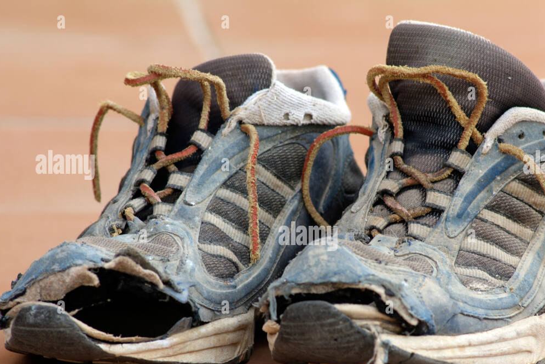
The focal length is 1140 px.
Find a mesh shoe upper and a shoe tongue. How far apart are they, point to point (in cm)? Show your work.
Mesh shoe upper: at (203, 200), depth ≈ 52.1 cm
Shoe tongue: at (430, 104), depth ≈ 51.3 cm
Offset in the image plane ≈ 11.1 cm
Depth offset = 52.1 - 51.3 = 0.8 cm
Total distance = √(offset in the image plane² + depth offset²) = √(11.1² + 0.8²) = 11.1 cm
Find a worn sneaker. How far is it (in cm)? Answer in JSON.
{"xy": [459, 225], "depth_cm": 49.3}
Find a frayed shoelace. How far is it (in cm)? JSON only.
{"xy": [438, 176], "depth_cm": 50.4}
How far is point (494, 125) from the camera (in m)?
0.500
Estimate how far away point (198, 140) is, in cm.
53.4
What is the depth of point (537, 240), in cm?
51.1
